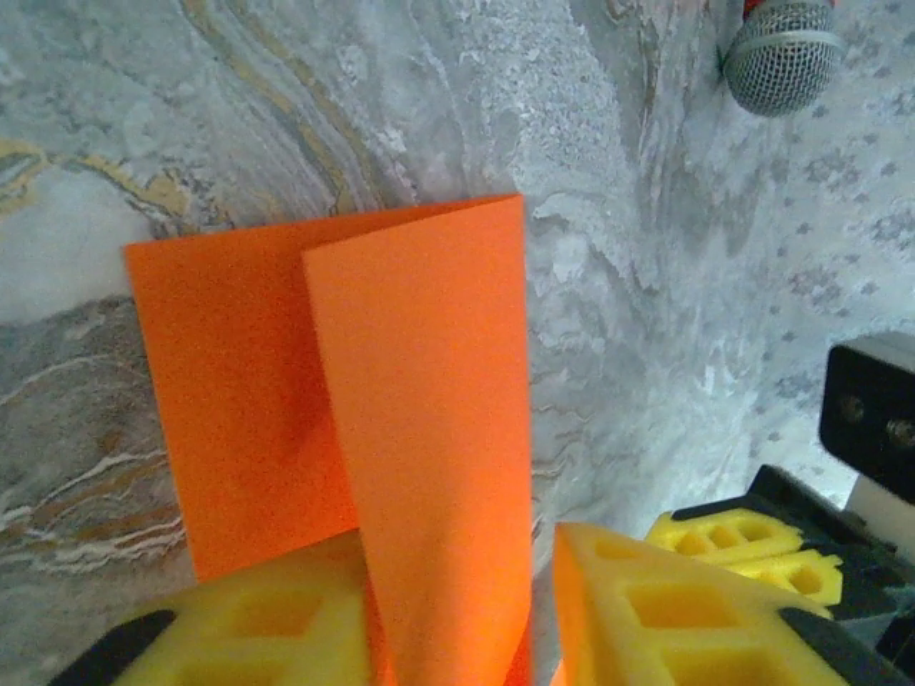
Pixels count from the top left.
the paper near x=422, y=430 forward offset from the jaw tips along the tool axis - 0.006 meters.
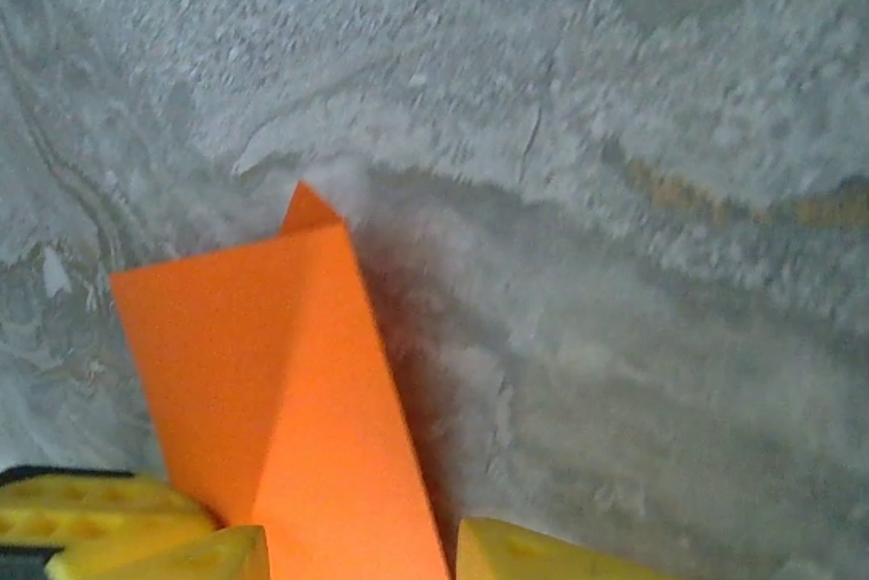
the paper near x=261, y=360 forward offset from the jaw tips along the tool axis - 0.045 meters.
